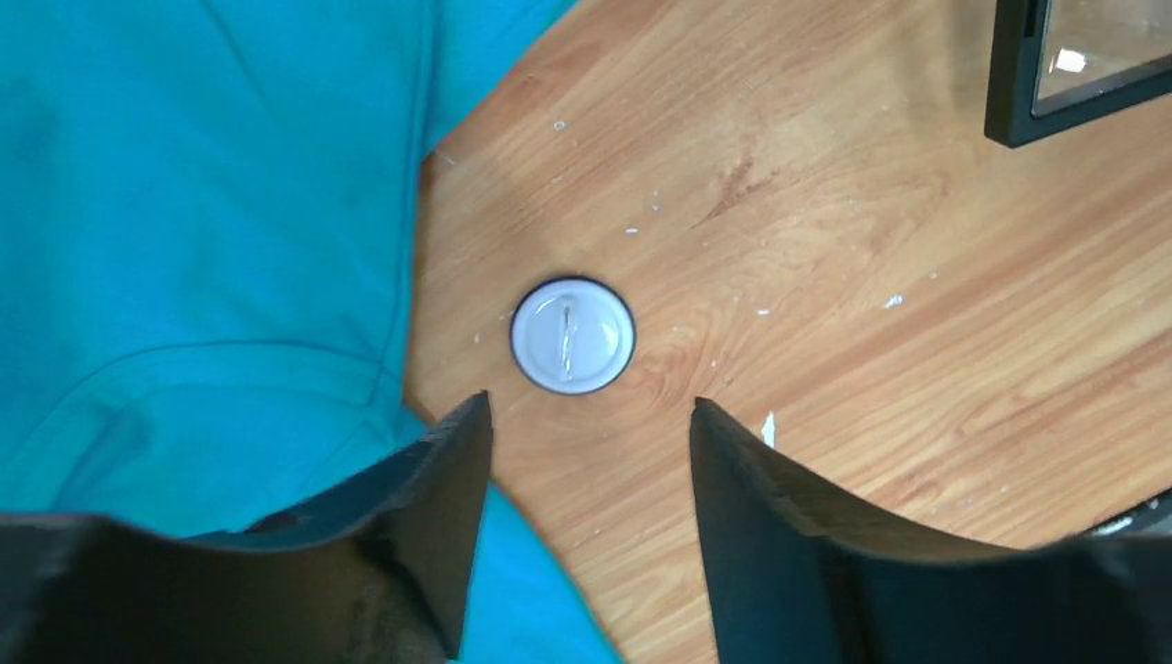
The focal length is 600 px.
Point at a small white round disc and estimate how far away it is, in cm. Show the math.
Position in the image: (571, 318)
Edge pixels: (512, 336), (635, 336)
Apparent span = 635 - 512 = 123 px
Actual span ≈ 4.2 cm
Depth = focal length × actual span / apparent span = 600 × 4.2 / 123 = 20.5 cm
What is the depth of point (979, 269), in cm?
20.6
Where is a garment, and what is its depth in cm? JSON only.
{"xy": [221, 127], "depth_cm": 16.2}
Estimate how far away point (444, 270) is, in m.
0.200
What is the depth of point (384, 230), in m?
0.180
